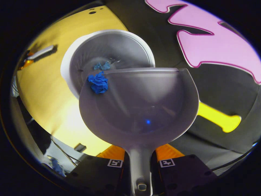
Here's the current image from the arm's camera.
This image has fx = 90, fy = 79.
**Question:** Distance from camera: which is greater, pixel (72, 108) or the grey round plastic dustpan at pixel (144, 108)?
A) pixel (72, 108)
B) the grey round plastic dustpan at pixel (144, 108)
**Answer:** A

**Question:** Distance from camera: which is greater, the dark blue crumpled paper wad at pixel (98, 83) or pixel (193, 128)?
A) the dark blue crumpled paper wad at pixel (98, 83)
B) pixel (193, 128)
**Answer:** B

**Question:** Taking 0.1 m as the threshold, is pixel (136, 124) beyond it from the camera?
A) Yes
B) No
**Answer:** A

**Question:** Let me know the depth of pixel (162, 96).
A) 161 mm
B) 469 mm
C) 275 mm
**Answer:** A

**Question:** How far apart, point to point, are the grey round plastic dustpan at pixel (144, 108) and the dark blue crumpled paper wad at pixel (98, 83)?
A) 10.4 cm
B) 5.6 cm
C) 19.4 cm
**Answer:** A

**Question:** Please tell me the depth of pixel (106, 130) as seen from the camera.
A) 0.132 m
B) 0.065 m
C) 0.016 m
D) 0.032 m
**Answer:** A

